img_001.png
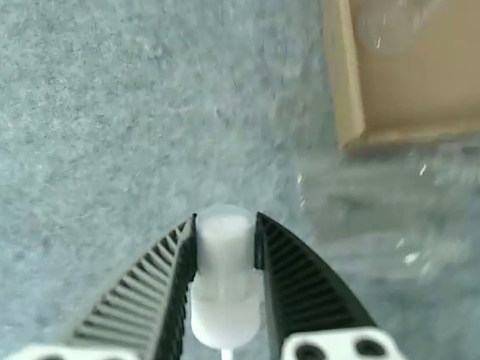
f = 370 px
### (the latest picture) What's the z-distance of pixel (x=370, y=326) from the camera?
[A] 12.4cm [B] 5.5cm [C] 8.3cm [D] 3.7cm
C

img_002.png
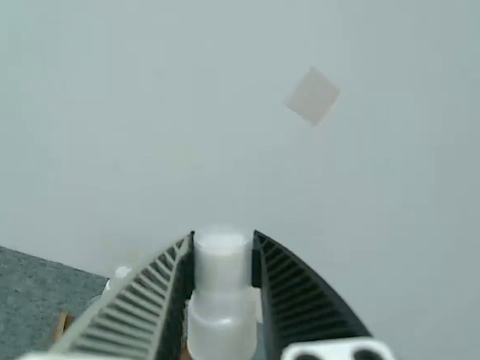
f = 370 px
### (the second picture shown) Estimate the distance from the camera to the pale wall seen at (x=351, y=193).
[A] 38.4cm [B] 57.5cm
B

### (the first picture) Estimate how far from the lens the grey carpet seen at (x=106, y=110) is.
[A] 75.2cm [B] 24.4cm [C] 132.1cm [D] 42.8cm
B

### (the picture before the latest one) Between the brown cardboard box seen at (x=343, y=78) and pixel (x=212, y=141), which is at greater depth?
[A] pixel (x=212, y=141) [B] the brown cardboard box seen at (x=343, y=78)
A

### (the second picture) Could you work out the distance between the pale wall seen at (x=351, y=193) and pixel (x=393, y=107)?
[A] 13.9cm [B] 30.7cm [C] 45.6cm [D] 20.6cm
A

